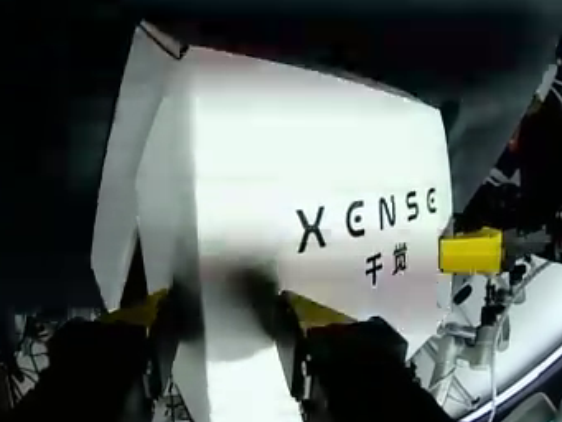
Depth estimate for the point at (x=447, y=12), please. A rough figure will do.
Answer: 21 cm
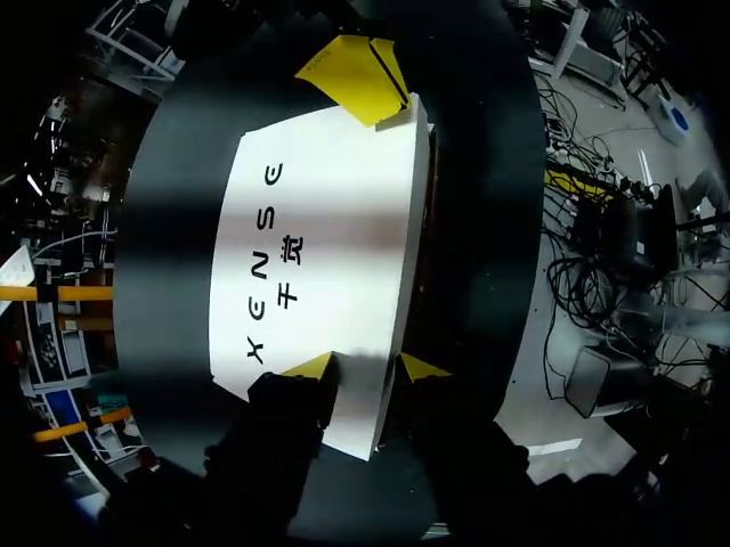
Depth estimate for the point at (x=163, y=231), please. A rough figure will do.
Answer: 23 cm
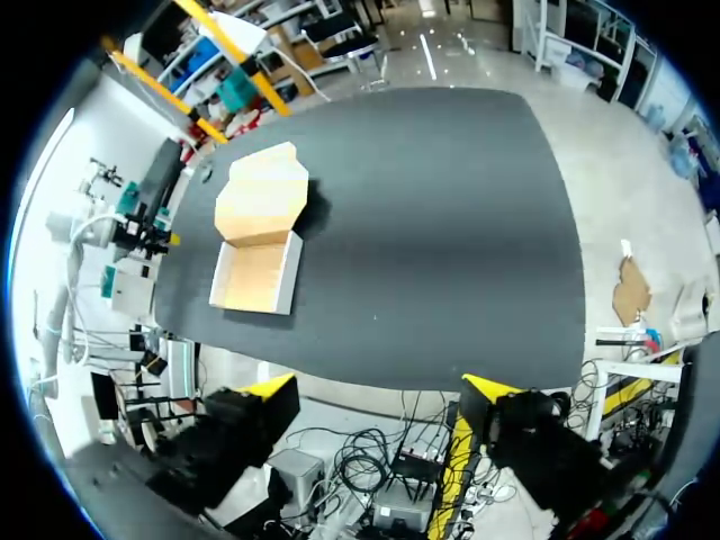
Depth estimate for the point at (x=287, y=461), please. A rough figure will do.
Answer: 85 cm
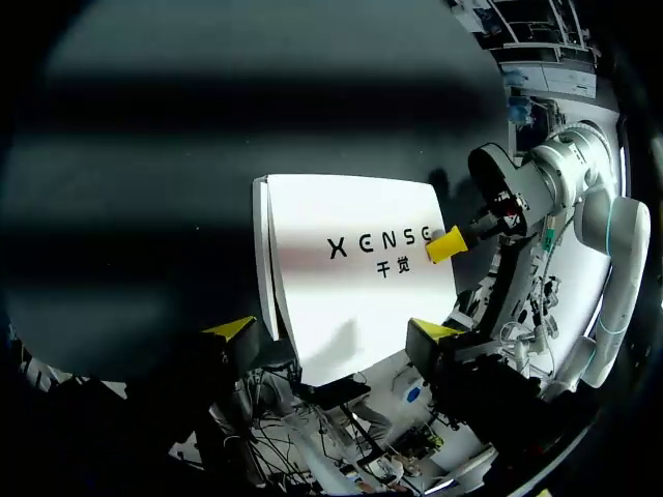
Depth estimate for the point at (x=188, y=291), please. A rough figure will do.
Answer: 17 cm
